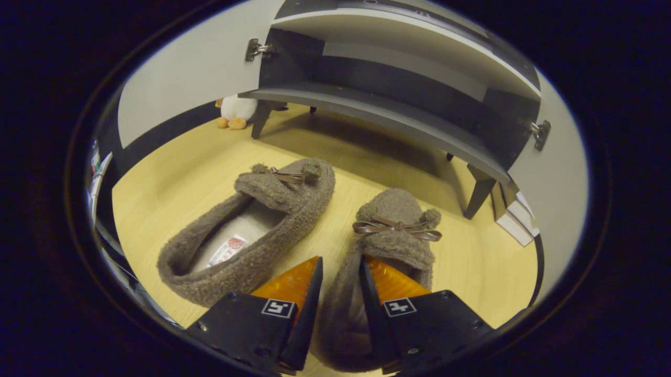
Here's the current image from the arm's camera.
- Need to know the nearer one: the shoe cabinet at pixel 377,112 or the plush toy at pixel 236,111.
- The shoe cabinet
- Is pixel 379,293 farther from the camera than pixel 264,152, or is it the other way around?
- Pixel 264,152
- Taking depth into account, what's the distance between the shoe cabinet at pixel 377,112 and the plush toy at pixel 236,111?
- 370 mm
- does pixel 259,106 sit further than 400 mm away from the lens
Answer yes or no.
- No
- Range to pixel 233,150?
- 297 mm
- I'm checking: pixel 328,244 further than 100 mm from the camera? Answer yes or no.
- Yes
